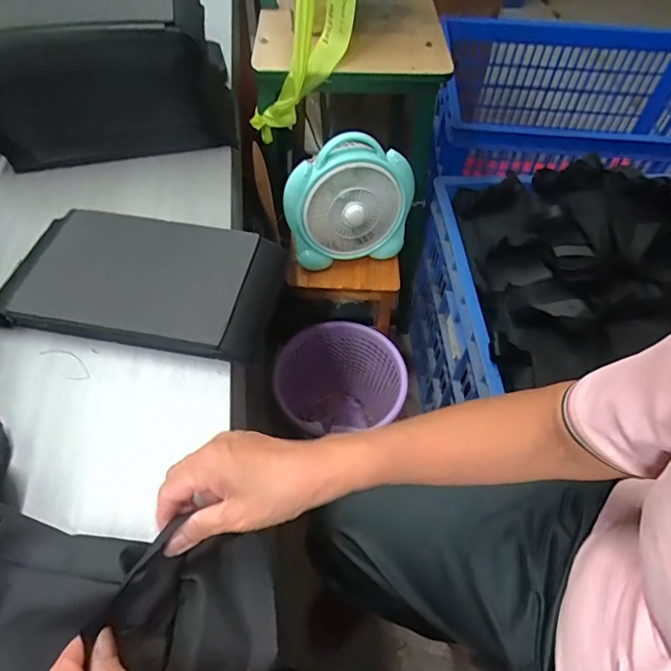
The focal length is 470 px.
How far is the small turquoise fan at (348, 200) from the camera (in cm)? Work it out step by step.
Opposite edges: (350, 131), (350, 260)
Real size ≈ 23.8 cm
Apparent size = 260 - 131 = 129 px
Distance = focal length · real size / apparent size = 470 · 23.8 / 129 = 86.7 cm
